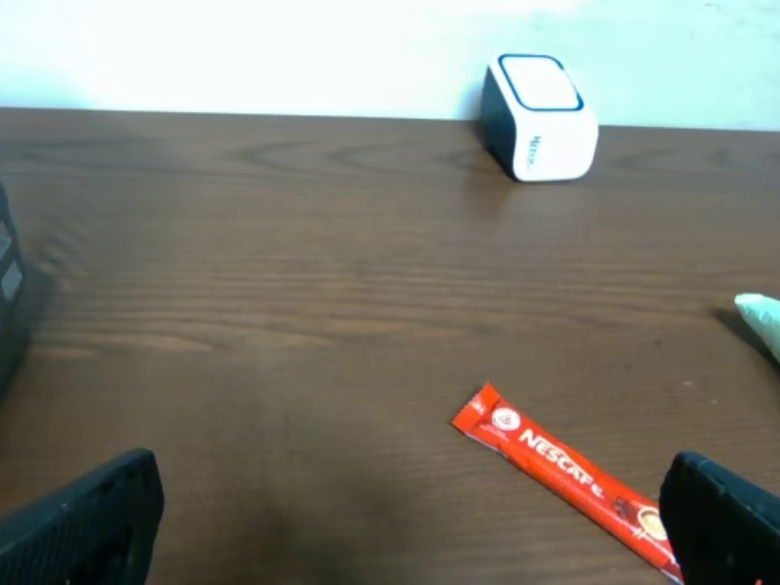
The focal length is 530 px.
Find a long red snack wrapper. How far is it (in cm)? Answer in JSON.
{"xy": [493, 423], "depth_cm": 28.1}
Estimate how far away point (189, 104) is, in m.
0.56
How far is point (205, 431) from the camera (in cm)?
26.9
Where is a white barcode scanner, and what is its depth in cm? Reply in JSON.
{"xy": [540, 124], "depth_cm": 48.3}
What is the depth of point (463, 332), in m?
0.34
